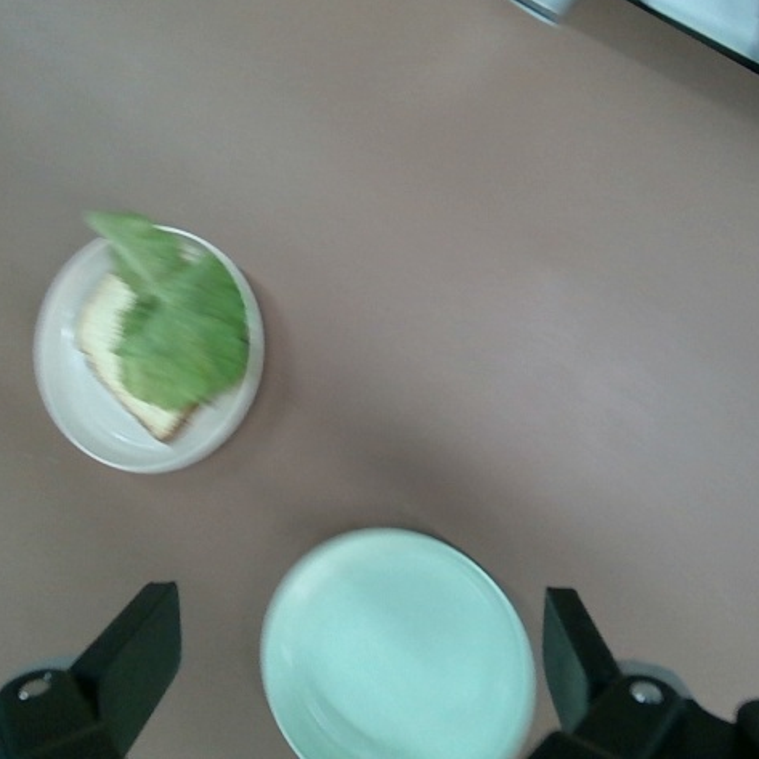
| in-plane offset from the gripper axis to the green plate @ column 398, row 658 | right 0.006 meters, then down 0.187 meters |
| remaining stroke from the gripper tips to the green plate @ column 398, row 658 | 0.283 meters |
